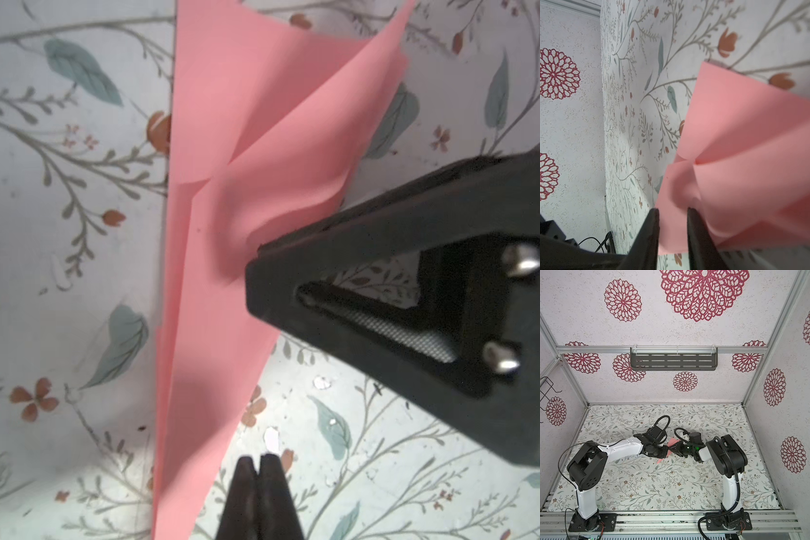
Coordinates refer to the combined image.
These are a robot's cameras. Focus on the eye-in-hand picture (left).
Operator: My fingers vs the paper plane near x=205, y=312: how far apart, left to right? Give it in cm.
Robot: Left 1.8 centimeters
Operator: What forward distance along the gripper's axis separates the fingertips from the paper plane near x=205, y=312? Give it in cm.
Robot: 3.8 centimeters
